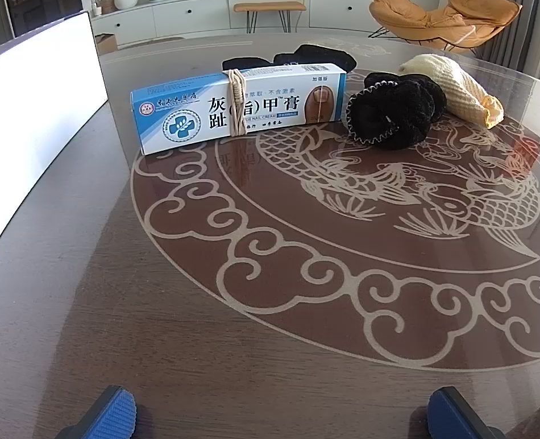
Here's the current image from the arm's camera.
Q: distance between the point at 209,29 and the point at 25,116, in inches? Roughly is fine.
Roughly 108 in in a straight line.
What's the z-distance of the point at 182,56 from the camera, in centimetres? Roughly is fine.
Approximately 44 cm.
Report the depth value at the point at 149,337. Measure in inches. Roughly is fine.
Around 5 in.
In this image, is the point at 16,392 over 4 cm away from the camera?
Yes.
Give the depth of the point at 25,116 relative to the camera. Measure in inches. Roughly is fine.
About 8 in.
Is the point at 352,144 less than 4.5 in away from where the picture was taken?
No.
